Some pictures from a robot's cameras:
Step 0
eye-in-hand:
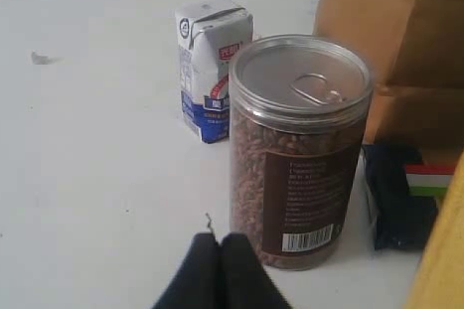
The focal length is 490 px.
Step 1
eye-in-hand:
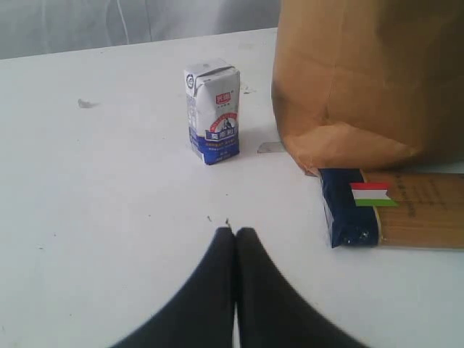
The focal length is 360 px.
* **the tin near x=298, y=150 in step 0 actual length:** 13.9 centimeters
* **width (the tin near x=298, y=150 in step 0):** 6.8 centimeters
